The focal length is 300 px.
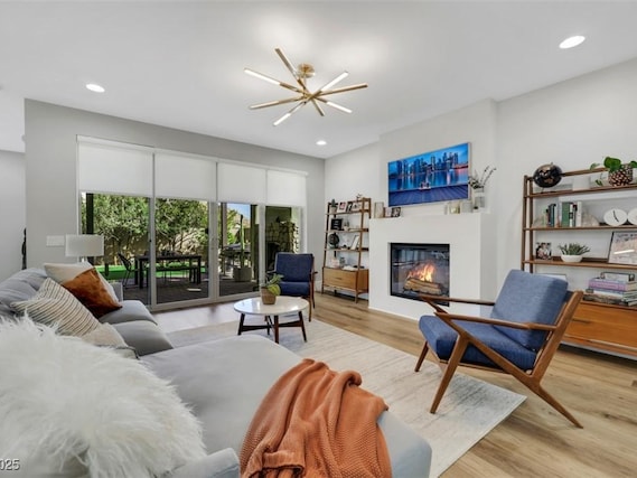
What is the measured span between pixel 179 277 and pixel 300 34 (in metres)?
4.36

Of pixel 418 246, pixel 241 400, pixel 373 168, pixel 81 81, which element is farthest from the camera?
pixel 373 168

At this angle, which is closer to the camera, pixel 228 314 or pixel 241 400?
pixel 241 400

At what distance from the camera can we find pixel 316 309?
466cm

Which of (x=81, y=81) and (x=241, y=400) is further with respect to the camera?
(x=81, y=81)

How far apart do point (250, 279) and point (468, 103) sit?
4525mm

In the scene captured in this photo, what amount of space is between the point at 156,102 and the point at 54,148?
1394 millimetres

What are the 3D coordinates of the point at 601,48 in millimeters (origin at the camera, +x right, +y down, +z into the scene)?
(2481, -1667, 2666)

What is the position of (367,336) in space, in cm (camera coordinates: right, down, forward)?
(56, 112, 345)

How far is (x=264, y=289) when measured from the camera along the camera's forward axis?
319 centimetres

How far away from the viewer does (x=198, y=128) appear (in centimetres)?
459

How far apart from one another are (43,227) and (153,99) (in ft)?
6.86

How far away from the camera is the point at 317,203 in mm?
6360

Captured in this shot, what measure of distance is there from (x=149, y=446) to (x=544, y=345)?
7.53 feet

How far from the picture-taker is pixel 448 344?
2.07 m

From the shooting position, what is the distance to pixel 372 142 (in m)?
5.37

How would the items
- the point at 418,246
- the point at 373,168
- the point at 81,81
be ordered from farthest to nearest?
the point at 373,168 → the point at 418,246 → the point at 81,81

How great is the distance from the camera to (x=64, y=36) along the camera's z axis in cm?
245

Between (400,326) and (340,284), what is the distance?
1.78 m

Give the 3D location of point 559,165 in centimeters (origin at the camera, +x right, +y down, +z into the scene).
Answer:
(258, -79, 325)

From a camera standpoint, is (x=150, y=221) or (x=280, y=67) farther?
(x=150, y=221)

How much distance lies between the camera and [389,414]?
3.92 ft

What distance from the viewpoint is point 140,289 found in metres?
4.67
